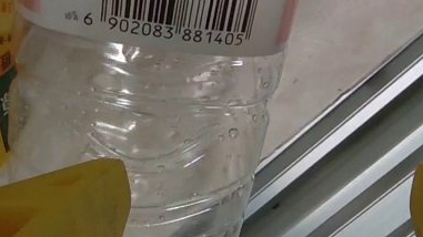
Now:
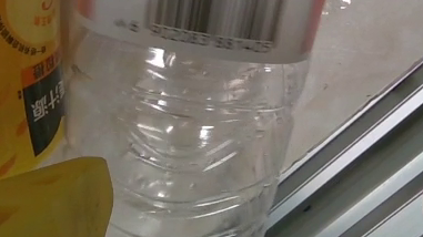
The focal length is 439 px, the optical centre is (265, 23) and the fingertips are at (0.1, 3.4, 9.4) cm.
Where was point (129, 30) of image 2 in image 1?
[81, 23]
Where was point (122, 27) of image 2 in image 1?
[73, 19]
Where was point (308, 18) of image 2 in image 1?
[284, 6]
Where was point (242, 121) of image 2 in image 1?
[211, 119]
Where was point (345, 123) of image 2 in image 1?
[315, 118]
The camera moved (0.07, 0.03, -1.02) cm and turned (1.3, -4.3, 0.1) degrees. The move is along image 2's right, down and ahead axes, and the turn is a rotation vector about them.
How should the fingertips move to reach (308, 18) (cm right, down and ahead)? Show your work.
Same point in image 1: (284, 6)
Lens distortion: small
With the camera's turn undone = (284, 6) rotated by (-1.3, 4.3, -0.1) degrees = (317, 16)
Disparity in x = 317 - 308 = 9 px, too small to triangulate
Estimated depth ~ 9.9 cm
Right of the camera = (x - centre x) * depth / focal length = (308 - 265) * 9.9 / 439 = 1.0 cm
Down from the camera = (y - centre y) * depth / focal length = (18 - 23) * 9.9 / 439 = -0.1 cm
Offset = (right, down, depth) - fingertips = (1.0, -0.1, 9.9) - (0.1, 3.4, 9.4) = (0.9, -3.5, 0.5) cm
Would closing now pinch that exact spot? no
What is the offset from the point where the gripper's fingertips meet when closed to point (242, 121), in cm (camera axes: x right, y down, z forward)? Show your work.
Same point in image 1: (211, 119)
Lens distortion: small
With the camera's turn undone = (211, 119) rotated by (-1.3, 4.3, -0.1) degrees = (244, 129)
Disparity in y = 129 - 121 = 8 px, too small to triangulate
Estimated depth ~ 14.4 cm
Right of the camera = (x - centre x) * depth / focal length = (242 - 265) * 14.4 / 439 = -0.8 cm
Down from the camera = (y - centre y) * depth / focal length = (121 - 23) * 14.4 / 439 = 3.2 cm
Offset = (right, down, depth) - fingertips = (-0.8, 3.2, 14.4) - (0.1, 3.4, 9.4) = (-0.9, -0.2, 5.0) cm
Would closing now pinch that exact spot? no
